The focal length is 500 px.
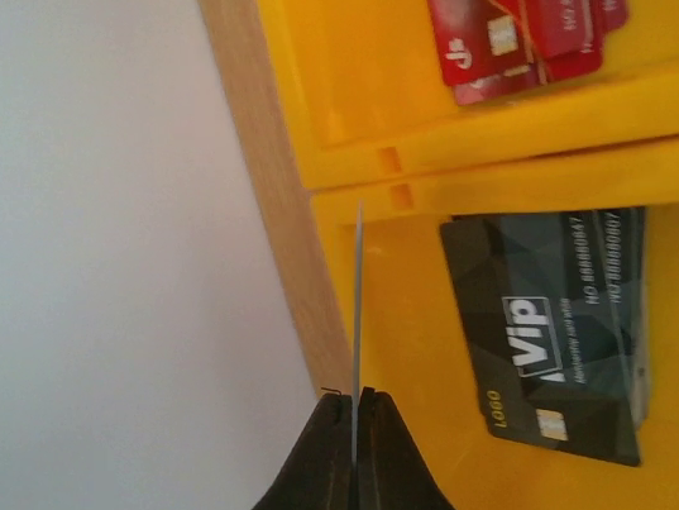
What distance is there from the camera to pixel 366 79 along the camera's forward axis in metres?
0.157

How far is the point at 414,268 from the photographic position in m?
0.178

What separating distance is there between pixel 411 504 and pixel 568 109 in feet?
0.254

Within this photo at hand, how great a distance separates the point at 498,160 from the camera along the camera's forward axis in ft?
0.356

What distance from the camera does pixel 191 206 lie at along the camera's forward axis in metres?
0.271

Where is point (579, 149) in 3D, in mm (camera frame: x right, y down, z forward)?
(49, -21, 99)

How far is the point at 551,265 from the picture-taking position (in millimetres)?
151

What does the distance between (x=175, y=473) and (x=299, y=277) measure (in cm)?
12.3

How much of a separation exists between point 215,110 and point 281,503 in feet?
0.845

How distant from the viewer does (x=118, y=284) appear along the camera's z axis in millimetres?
243

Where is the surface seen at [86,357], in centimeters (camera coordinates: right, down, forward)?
(-11.7, 4.7, 23.2)

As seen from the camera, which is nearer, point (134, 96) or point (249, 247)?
point (134, 96)

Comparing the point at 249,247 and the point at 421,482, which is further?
the point at 249,247

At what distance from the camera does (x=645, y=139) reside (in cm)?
9.0

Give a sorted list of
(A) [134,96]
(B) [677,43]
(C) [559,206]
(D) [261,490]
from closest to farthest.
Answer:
(C) [559,206]
(B) [677,43]
(A) [134,96]
(D) [261,490]

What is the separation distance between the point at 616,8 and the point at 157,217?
0.217 metres

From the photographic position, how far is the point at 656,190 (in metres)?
0.087

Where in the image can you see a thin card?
(358, 299)
